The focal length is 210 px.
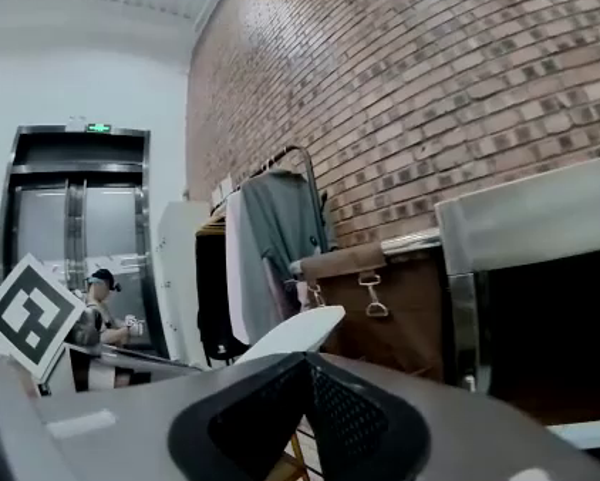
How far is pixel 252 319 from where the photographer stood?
0.573 m

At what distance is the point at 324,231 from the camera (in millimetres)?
722

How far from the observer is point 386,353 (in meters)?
0.274

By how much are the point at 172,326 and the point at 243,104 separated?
92.82 inches

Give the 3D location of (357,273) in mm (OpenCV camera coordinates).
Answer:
(79, 46, 285)

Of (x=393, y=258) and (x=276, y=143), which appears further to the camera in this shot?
(x=276, y=143)

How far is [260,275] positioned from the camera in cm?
58.3

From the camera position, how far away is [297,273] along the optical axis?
392 millimetres

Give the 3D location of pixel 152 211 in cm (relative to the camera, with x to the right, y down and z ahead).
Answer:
(-200.0, -40.9, 260.2)

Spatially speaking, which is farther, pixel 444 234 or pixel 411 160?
pixel 411 160

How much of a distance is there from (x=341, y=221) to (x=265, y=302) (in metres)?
0.528

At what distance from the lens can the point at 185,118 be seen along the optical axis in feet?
10.159

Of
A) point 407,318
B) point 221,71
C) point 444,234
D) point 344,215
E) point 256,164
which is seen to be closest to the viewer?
point 444,234

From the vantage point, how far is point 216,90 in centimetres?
204.4

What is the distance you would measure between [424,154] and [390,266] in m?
0.605

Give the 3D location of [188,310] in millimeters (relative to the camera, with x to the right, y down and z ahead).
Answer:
(-1047, 650, 1823)

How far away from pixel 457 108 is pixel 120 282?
136.72 inches

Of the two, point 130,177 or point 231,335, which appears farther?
point 130,177

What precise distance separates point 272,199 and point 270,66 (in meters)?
1.237

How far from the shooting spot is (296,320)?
0.276m

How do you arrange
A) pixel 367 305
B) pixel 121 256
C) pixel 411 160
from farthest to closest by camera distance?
1. pixel 121 256
2. pixel 411 160
3. pixel 367 305

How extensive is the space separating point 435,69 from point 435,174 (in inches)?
15.71

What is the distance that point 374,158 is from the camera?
0.796 m
